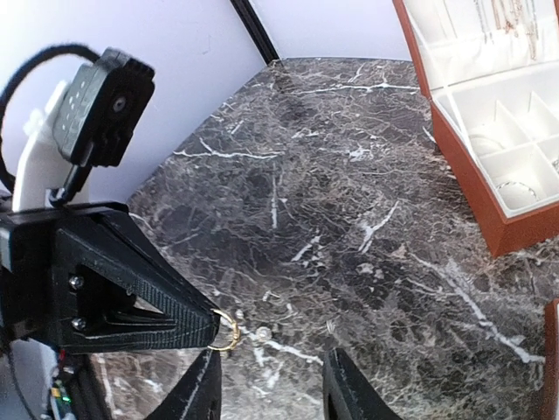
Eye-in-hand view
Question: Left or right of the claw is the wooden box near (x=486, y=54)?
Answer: The answer is right.

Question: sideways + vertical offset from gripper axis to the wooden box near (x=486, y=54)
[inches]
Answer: Move 9.6 inches right and 5.5 inches up.

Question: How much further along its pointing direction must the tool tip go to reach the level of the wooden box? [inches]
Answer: Approx. 9.5 inches.

